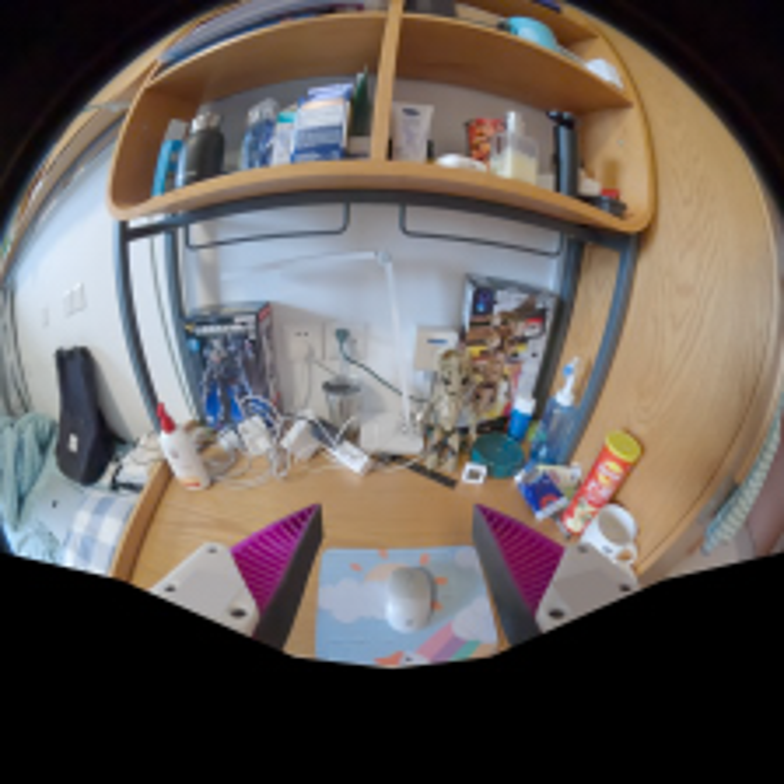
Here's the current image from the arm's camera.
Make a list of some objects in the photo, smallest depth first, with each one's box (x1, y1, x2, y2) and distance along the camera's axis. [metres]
white computer mouse: [385, 567, 434, 634]; 0.342 m
blue mouse pad: [315, 546, 497, 668]; 0.344 m
red chip can: [560, 430, 640, 536]; 0.369 m
white mug: [581, 504, 637, 567]; 0.390 m
white bottle with red cap: [158, 402, 210, 490]; 0.464 m
blue snack bag: [514, 469, 567, 522]; 0.552 m
model kit box: [186, 301, 280, 430]; 0.567 m
model kit box: [462, 276, 556, 424]; 0.584 m
blue pump bottle: [525, 357, 578, 469]; 0.630 m
white desk lamp: [262, 252, 424, 455]; 0.700 m

